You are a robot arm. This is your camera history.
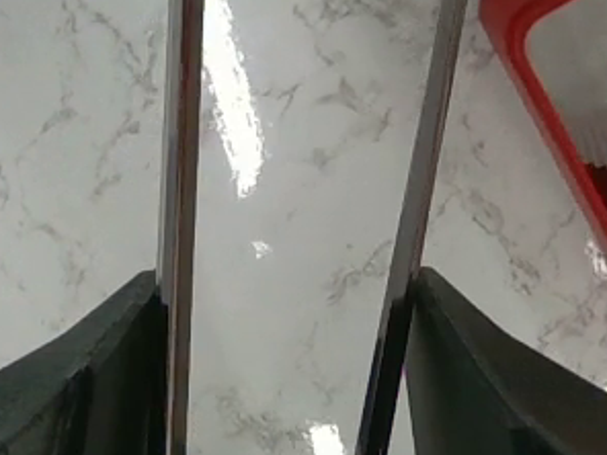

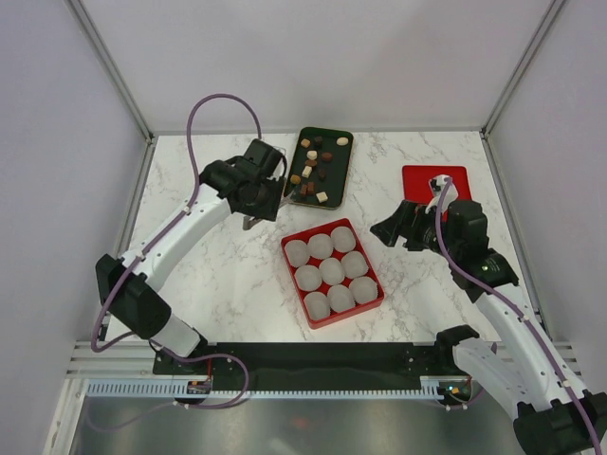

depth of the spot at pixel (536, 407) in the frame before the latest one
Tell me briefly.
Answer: Maybe 87 mm.
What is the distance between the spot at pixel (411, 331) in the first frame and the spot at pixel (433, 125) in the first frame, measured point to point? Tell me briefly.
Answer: Close to 185 mm.
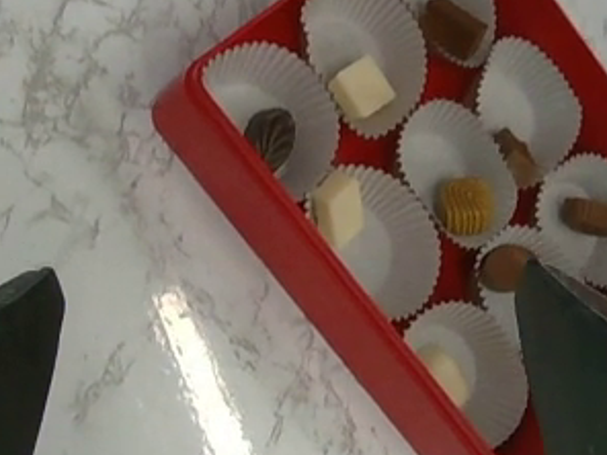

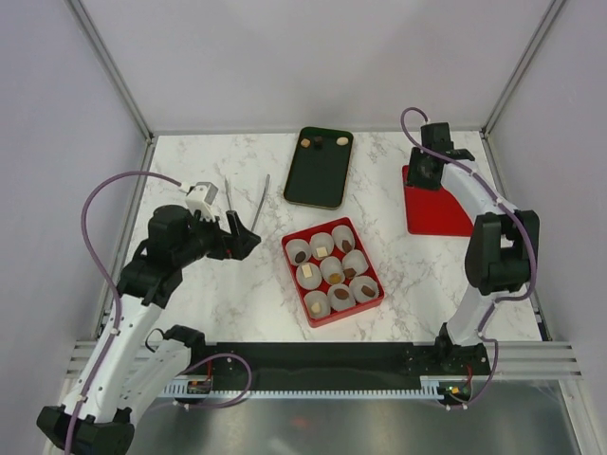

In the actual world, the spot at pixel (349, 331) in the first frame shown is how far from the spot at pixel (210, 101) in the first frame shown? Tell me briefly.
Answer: Roughly 120 mm in a straight line.
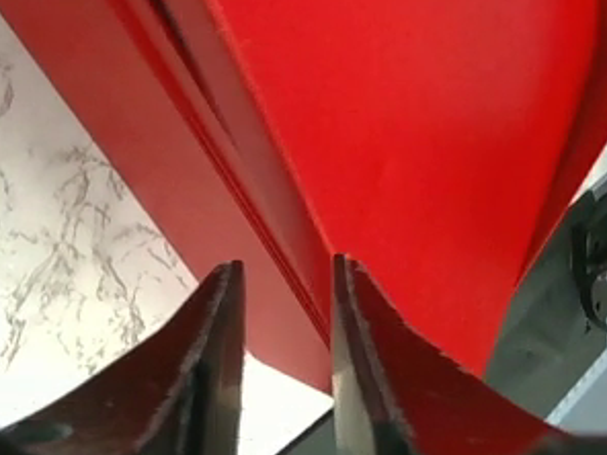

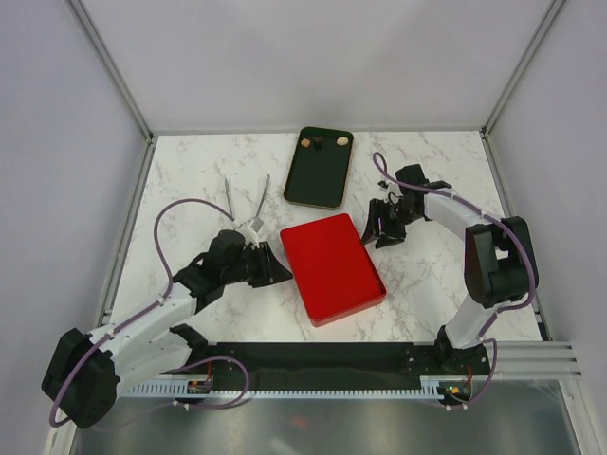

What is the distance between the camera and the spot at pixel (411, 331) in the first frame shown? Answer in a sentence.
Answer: That's 144 mm.
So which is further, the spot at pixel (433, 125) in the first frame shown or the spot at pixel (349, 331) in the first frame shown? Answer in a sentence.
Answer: The spot at pixel (349, 331) in the first frame shown is the farther one.
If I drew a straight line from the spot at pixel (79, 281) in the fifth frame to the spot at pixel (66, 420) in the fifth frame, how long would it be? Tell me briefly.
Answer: About 153 mm apart.
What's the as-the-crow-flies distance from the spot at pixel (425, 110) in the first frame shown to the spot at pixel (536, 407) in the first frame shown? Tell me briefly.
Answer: ~238 mm
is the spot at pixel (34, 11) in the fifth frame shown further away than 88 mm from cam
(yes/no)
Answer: yes
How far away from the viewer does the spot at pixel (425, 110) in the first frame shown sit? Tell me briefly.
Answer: 314 mm.
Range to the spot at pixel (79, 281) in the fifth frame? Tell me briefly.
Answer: Roughly 229 mm.
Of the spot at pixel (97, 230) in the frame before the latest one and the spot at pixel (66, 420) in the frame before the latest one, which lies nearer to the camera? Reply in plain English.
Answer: the spot at pixel (66, 420) in the frame before the latest one
